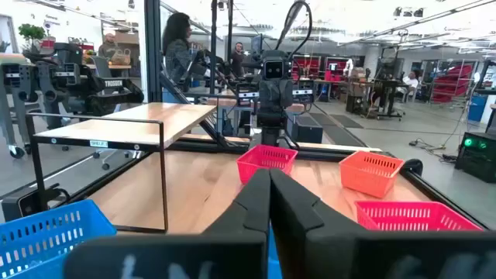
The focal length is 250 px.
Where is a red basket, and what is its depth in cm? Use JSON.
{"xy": [381, 215], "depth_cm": 41.3}
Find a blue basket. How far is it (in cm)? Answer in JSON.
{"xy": [40, 236], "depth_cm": 33.9}
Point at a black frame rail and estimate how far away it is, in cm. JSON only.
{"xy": [36, 139], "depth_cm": 37.6}
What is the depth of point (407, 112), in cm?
479.5
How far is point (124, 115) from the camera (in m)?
0.526
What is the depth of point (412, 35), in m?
4.129
